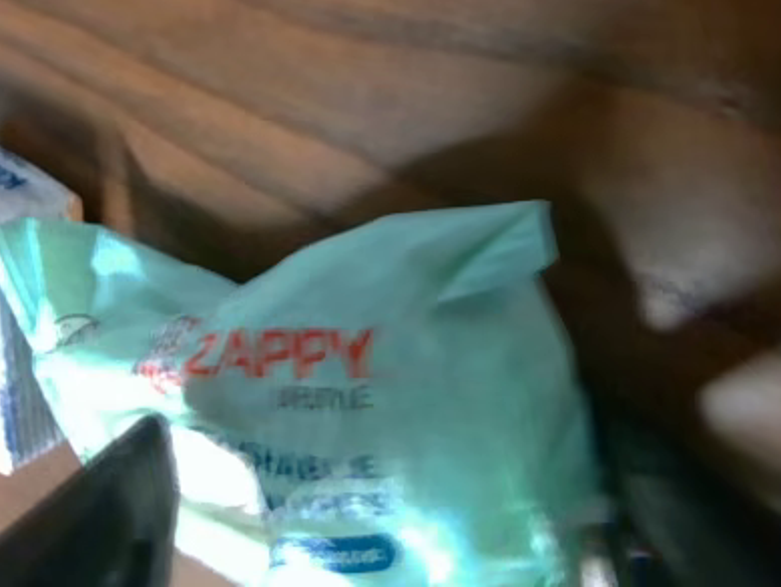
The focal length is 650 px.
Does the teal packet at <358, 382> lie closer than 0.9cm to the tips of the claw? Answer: no
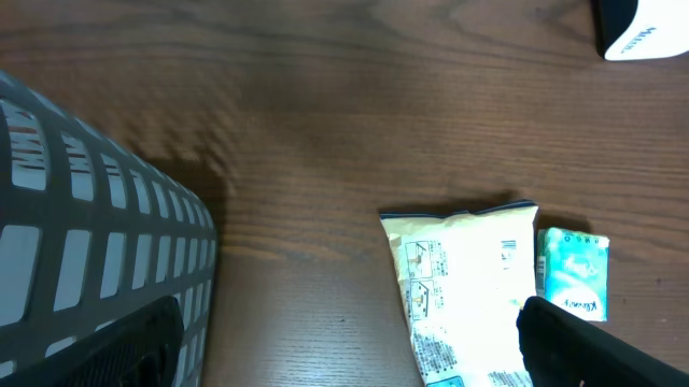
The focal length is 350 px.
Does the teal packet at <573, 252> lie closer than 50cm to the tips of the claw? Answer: yes
